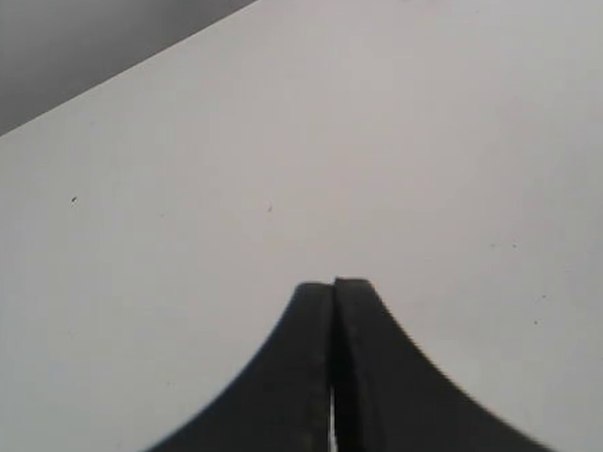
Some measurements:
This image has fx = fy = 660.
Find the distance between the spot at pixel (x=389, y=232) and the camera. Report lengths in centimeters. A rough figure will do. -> 35 centimeters.
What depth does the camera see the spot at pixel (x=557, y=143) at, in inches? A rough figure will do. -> 13 inches.
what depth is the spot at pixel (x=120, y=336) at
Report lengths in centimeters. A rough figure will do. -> 40 centimeters.
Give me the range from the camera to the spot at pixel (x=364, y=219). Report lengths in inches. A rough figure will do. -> 15 inches.
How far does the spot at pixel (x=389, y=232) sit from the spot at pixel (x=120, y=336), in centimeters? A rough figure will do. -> 17 centimeters.
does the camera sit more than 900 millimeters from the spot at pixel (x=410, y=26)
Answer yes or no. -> No.
